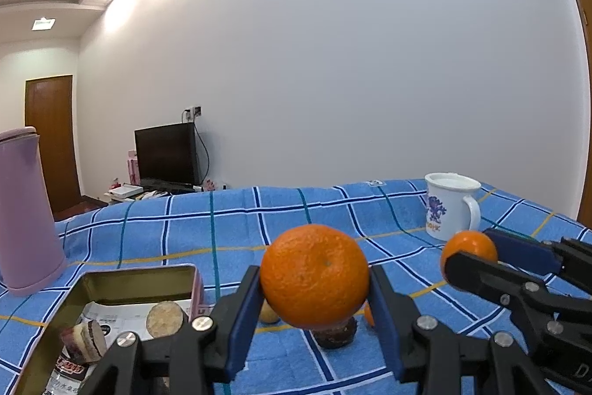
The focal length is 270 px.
### Looking at this photo, what's the depth of the open pink tin at (104, 325)?
19.2 cm

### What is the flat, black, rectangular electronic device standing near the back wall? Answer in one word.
Monitor

### Say how far the round orange at (315, 276) is from the blue checked cloth at (279, 378).
13.3 cm

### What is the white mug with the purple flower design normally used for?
It is used for drinking beverages such as tea or coffee.

### Which one is more in the foreground, the round orange at (315, 276) or the blue checked cloth at (279, 378)?
The round orange

### Width across the round orange at (315, 276), please.
4.5 cm

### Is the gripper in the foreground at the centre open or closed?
Closed around an object

